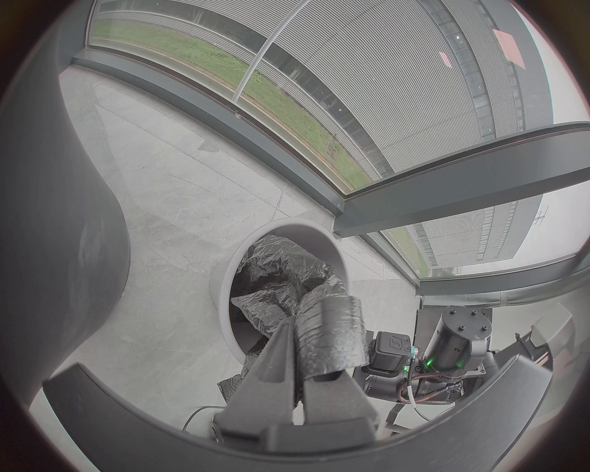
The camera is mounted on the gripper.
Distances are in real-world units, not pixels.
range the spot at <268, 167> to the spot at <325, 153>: 8 inches
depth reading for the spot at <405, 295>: 45 inches
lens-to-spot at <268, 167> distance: 19 inches
